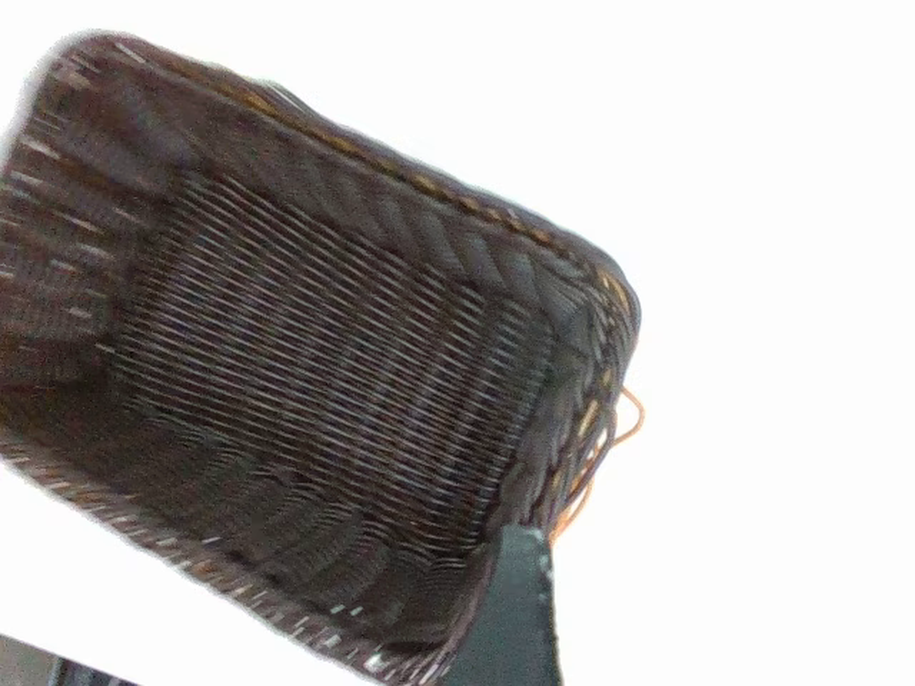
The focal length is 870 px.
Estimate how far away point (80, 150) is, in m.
0.424
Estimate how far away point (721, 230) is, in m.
0.472
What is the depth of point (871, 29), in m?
0.454
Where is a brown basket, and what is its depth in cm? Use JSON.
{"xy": [300, 358], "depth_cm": 48.9}
